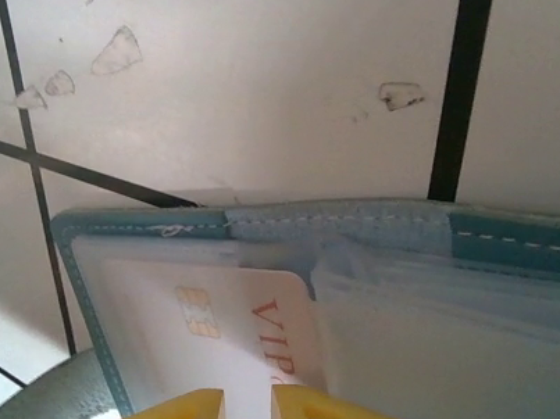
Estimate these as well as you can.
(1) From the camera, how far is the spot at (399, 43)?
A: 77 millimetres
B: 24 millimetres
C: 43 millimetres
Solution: A
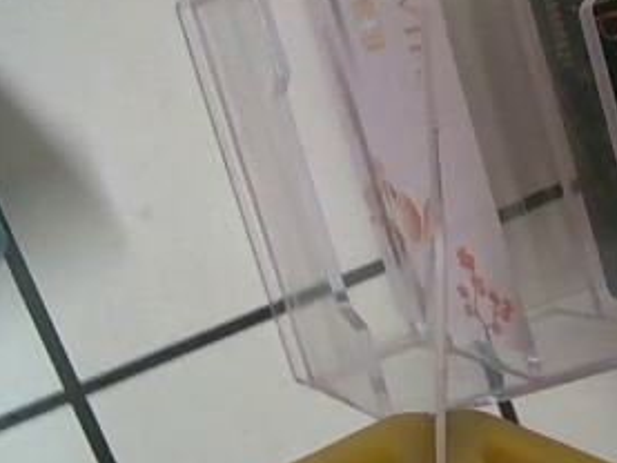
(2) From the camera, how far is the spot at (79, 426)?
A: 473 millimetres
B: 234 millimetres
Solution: B
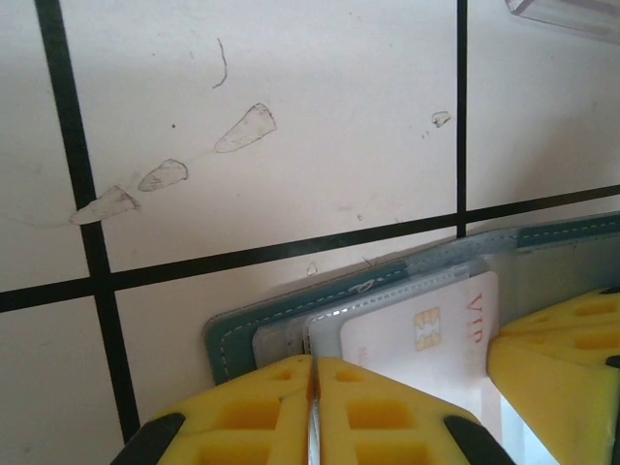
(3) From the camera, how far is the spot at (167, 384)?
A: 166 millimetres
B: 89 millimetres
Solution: B
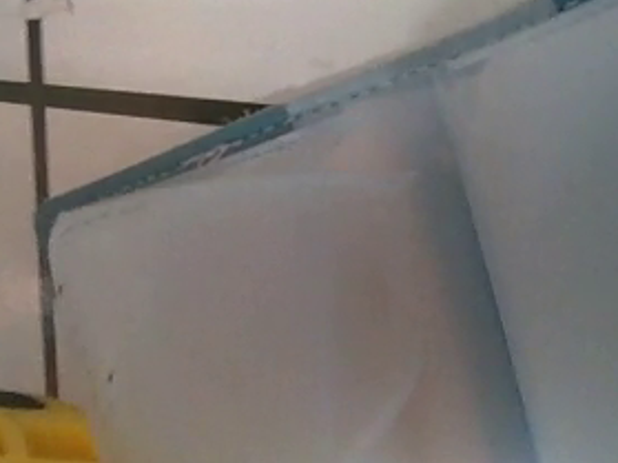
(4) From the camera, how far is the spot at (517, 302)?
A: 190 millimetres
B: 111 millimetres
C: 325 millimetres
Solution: B
